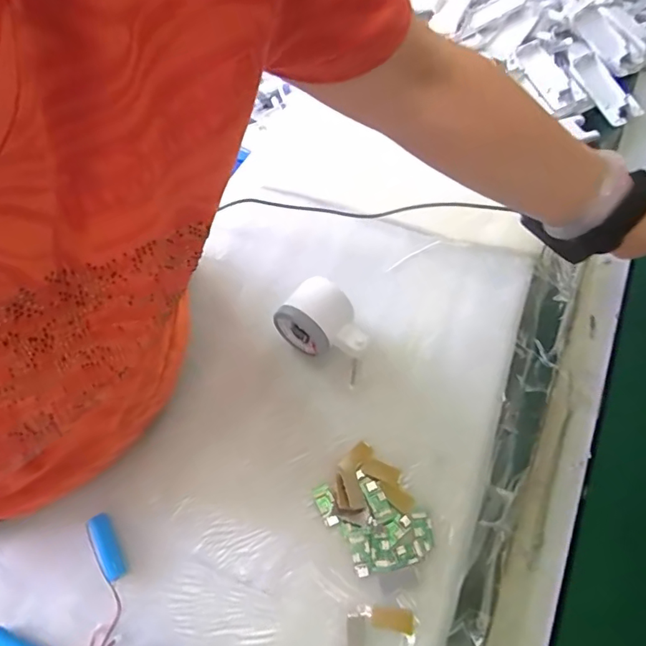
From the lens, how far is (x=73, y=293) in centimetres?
22.5

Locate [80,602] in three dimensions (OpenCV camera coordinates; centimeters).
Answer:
(-17.6, 20.3, 35.8)

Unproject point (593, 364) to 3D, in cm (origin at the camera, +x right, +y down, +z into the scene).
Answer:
(25.6, 3.9, 46.6)

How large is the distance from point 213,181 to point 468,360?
300 millimetres

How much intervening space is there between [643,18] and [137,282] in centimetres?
77.7

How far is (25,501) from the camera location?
1.108 feet

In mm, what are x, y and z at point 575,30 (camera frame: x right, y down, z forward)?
(319, -370, 623)

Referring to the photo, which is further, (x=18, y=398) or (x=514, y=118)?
(x=514, y=118)

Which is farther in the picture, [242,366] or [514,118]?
[242,366]

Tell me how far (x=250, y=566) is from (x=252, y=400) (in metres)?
0.13

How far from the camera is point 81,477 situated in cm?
36.6

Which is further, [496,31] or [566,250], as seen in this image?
[496,31]

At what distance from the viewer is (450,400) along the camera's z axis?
1.446 ft

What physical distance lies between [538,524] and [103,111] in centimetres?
40.6

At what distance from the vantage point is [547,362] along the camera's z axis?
1.503 feet

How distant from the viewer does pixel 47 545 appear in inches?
14.84

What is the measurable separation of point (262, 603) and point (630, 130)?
0.66m

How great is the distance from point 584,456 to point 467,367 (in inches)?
4.71

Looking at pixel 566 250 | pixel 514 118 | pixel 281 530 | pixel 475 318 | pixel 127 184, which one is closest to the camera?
pixel 127 184

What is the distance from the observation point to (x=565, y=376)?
0.45 metres

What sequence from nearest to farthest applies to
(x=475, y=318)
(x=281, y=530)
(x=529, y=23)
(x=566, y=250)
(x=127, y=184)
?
1. (x=127, y=184)
2. (x=281, y=530)
3. (x=566, y=250)
4. (x=475, y=318)
5. (x=529, y=23)

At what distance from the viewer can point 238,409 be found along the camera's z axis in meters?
0.42

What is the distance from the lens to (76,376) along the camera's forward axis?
23.2cm
